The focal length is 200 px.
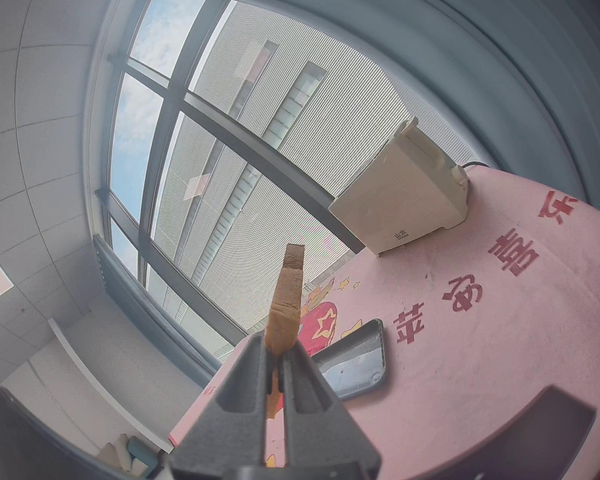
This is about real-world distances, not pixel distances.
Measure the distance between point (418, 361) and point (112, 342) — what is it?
4197 millimetres

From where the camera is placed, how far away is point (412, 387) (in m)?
0.154

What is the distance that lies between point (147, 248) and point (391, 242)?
6.372ft

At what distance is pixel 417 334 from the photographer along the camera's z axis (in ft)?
0.657

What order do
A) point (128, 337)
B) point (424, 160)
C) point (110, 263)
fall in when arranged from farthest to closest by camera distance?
point (128, 337) > point (110, 263) > point (424, 160)

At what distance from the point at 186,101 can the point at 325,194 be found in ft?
2.699

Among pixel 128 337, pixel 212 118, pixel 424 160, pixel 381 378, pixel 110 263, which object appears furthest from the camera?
pixel 128 337

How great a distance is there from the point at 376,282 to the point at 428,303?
0.160 m

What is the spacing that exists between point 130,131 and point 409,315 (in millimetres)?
1935

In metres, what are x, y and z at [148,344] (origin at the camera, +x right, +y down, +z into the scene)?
(-2.548, 1.839, 2.645)

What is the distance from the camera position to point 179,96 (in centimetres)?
79.4

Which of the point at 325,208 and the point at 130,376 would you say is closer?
the point at 325,208

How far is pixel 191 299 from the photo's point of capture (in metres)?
1.540

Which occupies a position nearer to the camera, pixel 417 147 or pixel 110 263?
pixel 417 147

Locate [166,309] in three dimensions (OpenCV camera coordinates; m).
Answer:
(-1.507, 0.815, 1.944)

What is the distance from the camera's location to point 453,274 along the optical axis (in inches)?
8.41

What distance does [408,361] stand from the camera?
7.17 inches

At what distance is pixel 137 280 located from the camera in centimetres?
190.1

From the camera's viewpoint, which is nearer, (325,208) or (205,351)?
(325,208)

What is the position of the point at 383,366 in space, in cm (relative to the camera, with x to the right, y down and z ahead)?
(9.5, 13.9, 19.6)

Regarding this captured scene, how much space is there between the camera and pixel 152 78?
791mm

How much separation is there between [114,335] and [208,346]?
2.136 metres

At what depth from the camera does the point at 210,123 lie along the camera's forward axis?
765 millimetres
